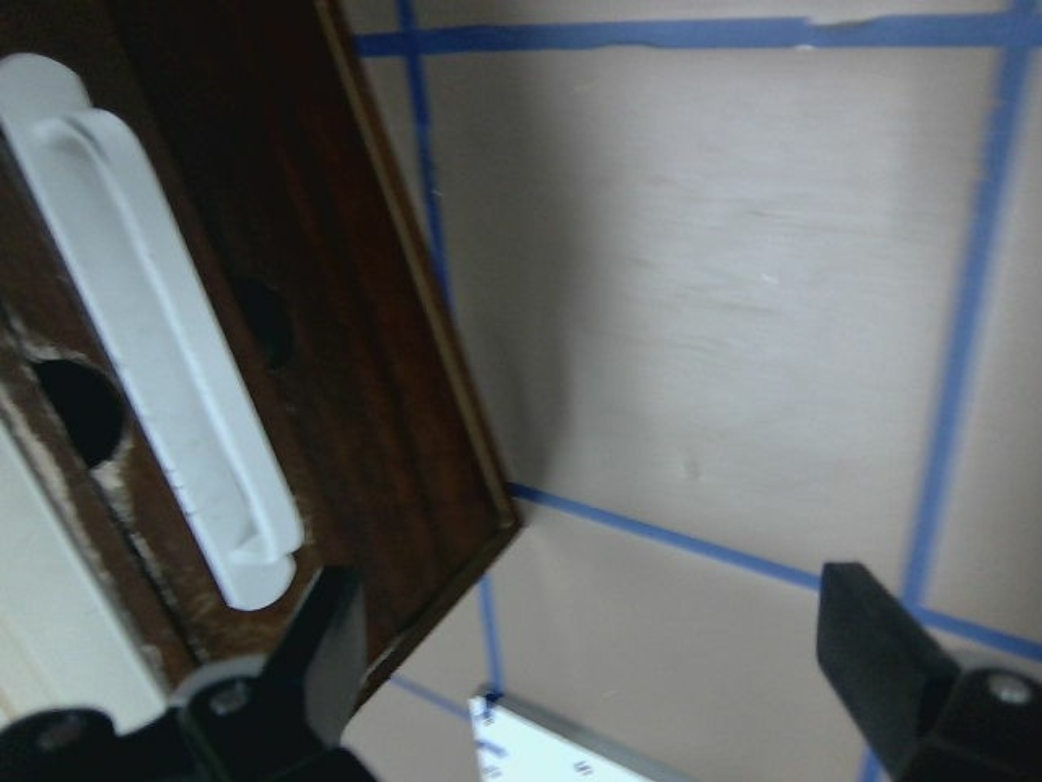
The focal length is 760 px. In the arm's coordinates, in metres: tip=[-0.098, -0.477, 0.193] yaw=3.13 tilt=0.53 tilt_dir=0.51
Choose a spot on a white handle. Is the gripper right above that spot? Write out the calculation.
White handle: at (95, 188)
Spot straight below the gripper: (777, 298)
Gap right in the image ≈ -0.184 m
Gap up in the image ≈ 0.060 m
Image right, in the arm's axes = (cos(yaw), sin(yaw)) = (cos(3.13), sin(3.13)) = (-1.000, 0.012)
Image up, in the arm's axes = (-sin(yaw), cos(yaw)) = (-0.012, -1.000)
Move = gap right × image right + gap up × image up = -0.184 × (-1.000, 0.012) + 0.060 × (-0.012, -1.000) = (0.183, -0.062) m
New position = tip + move = (-0.098, -0.477) + (0.183, -0.062) = (0.085, -0.539) m
Length of the move = √(0.183² + (-0.062)²) = 0.193 m
Lined up (within 0.02 m)? 0.193 ≥ 0.02, so no
